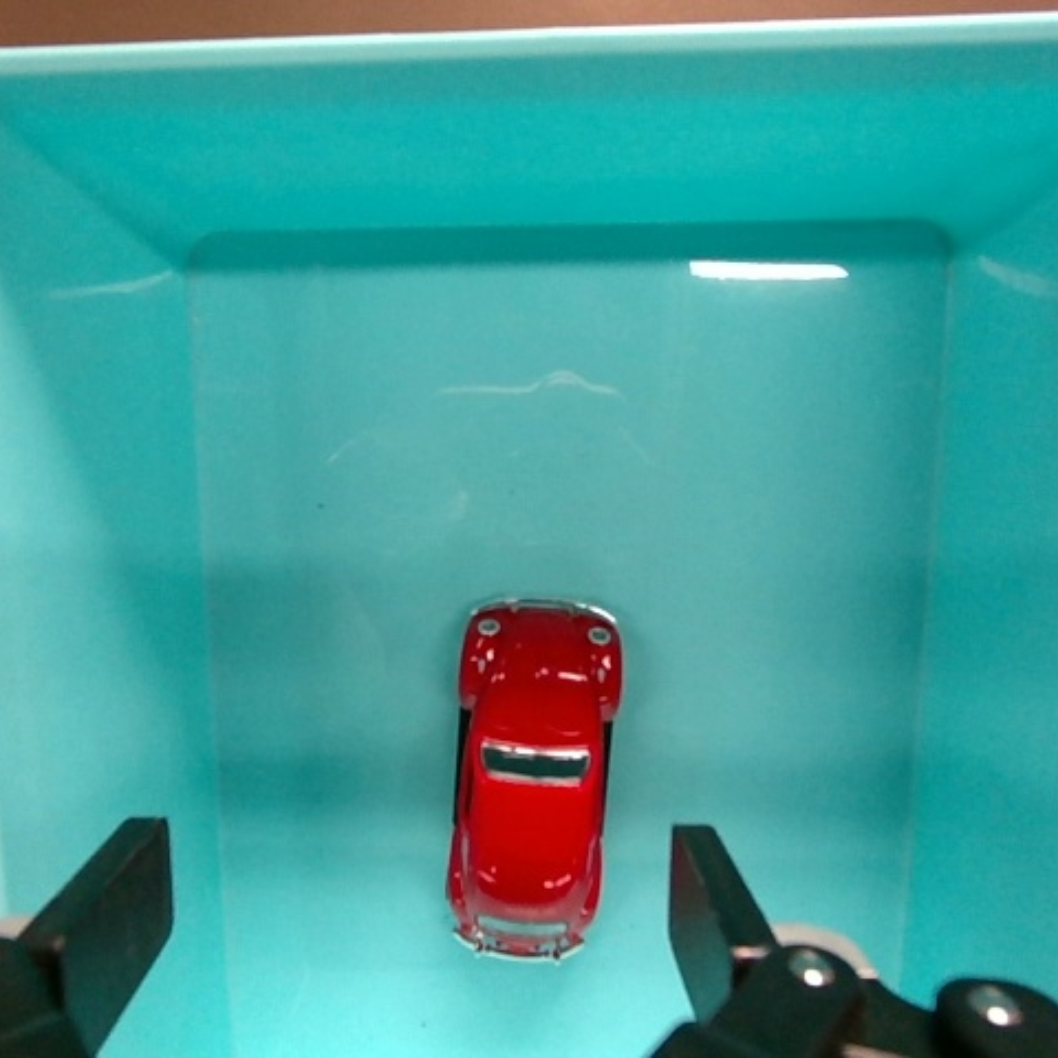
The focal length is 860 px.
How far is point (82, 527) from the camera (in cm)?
21.3
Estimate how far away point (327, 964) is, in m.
0.302
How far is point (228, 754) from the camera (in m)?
0.291
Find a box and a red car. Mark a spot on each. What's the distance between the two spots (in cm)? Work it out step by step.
Box: pixel (73, 576), depth ≈ 21.0 cm
Red car: pixel (536, 774), depth ≈ 22.5 cm
Gap across the image ≈ 12.7 cm
Depth gap = 22.5 − 21.0 = 1.5 cm
Total distance = √(gap across the image² + depth gap²) = √(12.7² + 1.5²) = 12.8 cm
